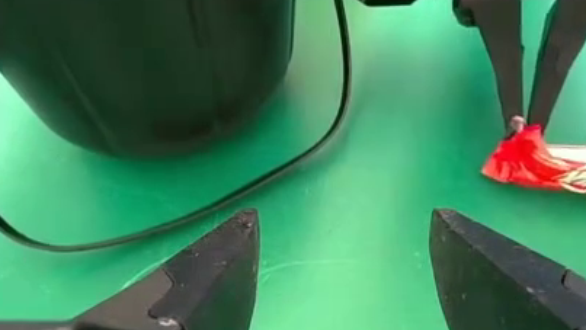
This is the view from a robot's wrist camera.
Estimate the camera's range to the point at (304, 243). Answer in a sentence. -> I'd estimate 217 mm.
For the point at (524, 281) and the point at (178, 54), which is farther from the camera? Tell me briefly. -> Farther: the point at (178, 54)
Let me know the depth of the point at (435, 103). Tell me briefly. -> About 271 mm.
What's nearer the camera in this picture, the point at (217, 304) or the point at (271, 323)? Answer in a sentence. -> The point at (217, 304) is in front.
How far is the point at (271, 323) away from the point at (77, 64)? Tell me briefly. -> Estimated: 127 mm.
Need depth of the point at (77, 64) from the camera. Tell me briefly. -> Maybe 176 mm.
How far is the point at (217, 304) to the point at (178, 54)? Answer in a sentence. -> I'd say 132 mm.
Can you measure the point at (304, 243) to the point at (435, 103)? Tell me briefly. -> About 118 mm.
